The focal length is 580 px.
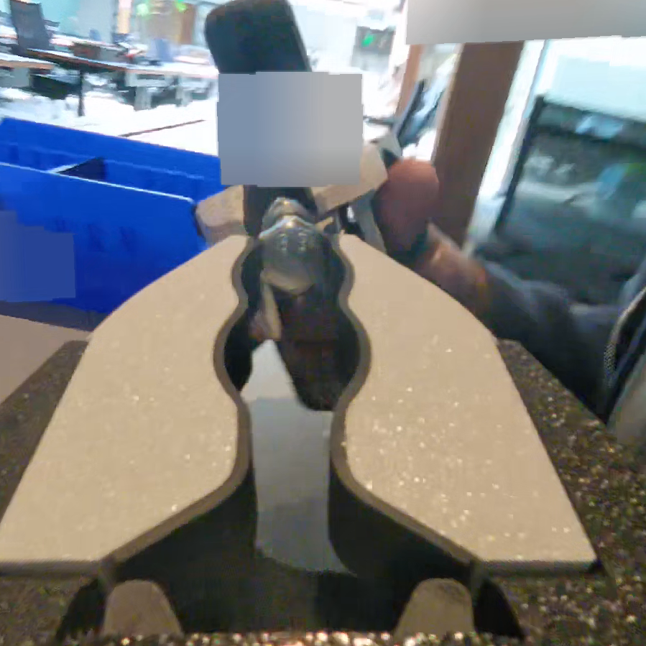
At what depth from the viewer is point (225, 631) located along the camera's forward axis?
220mm

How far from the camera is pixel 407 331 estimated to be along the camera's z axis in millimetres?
97

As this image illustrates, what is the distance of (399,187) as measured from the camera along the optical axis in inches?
8.57

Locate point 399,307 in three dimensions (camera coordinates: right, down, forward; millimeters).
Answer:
(13, -3, 102)

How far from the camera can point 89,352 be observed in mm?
90

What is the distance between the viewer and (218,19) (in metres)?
0.258

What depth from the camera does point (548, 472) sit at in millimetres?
75

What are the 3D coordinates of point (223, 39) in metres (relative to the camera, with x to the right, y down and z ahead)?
(-0.048, -0.133, 0.262)

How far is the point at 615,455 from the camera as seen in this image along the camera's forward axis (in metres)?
0.078

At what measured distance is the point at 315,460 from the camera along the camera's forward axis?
32.6cm

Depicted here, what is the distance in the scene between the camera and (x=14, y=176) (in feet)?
1.239
